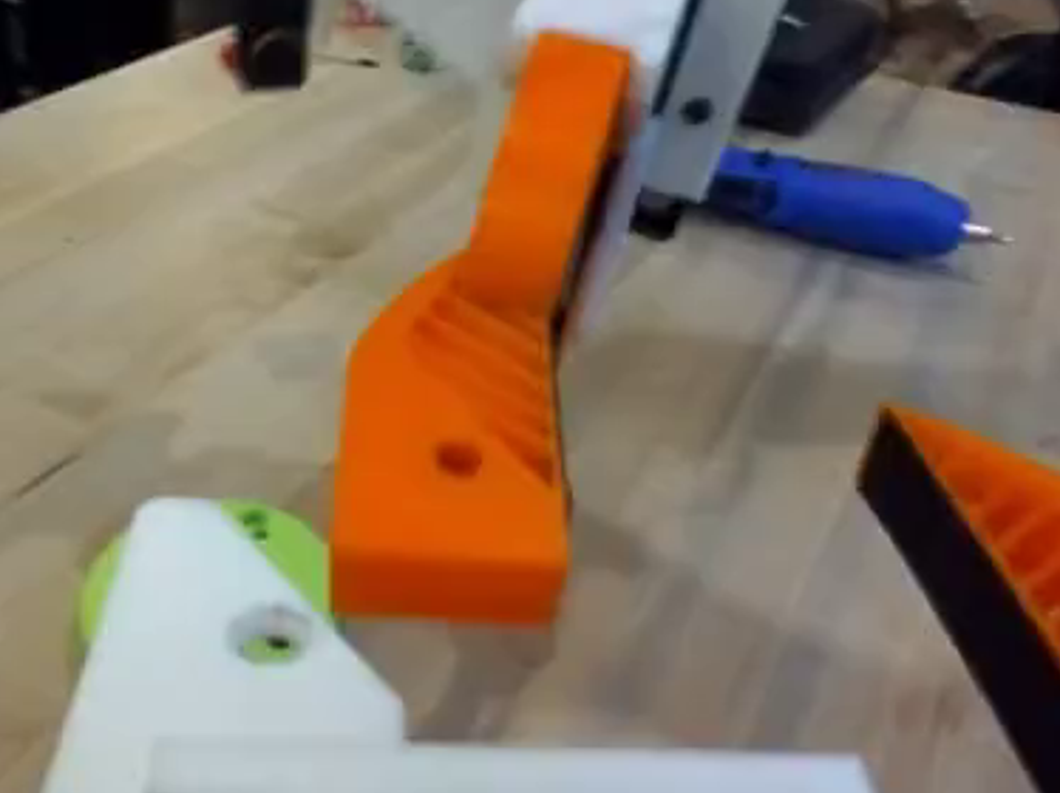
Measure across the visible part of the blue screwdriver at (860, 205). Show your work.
Physical size ≈ 4.6 cm
Edges: (851, 251), (867, 170)
Size in the image = √((867 − 851)² + (251 − 170)²) = 83 px
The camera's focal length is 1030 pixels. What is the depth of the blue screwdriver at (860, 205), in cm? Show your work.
Distance from the camera = focal length × physical size / size in the image = 1030 × 4.6 / 83 = 57.1 cm
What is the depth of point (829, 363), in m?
0.52
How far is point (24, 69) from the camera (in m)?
2.86
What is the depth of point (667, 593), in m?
0.39
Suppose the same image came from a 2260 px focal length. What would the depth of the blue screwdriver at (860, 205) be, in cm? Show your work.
Distance from the camera = focal length × physical size / size in the image = 2260 × 4.6 / 83 = 125.3 cm
